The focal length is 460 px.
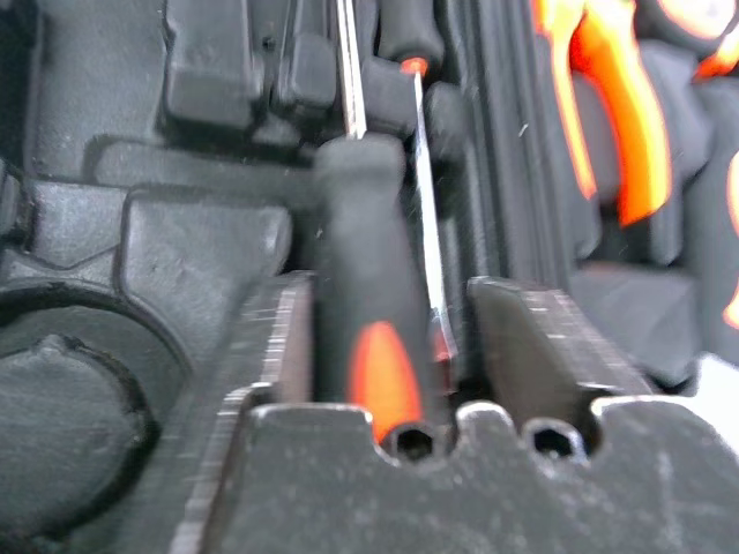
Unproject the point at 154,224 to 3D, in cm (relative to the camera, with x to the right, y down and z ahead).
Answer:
(-4.3, -1.0, 9.2)

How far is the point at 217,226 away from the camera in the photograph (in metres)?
0.096

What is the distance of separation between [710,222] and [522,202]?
0.080 metres

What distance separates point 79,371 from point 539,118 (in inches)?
5.28

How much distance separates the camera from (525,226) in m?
0.123

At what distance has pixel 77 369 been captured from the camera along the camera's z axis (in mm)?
84

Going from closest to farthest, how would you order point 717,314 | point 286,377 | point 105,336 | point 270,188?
point 286,377
point 105,336
point 270,188
point 717,314

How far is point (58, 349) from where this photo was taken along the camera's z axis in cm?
8.4

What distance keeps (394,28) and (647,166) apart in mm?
94

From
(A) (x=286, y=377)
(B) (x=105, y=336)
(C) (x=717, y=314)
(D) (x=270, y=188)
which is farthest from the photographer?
(C) (x=717, y=314)

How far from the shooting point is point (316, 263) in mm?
104

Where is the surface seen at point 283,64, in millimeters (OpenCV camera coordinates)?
(-20, -52, 114)

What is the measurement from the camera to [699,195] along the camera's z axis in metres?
0.157

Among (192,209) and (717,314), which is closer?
(192,209)

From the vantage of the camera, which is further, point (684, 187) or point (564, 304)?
point (684, 187)

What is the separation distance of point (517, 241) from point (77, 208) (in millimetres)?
103

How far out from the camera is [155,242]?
0.300 ft

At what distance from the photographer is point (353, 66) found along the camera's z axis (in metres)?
0.121

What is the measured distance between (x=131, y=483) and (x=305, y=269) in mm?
55

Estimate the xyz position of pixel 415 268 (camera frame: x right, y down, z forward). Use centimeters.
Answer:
(1.2, -0.1, 10.9)

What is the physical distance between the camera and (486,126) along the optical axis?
13.0 cm

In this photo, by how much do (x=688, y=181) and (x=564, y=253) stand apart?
0.072m

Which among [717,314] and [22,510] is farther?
[717,314]
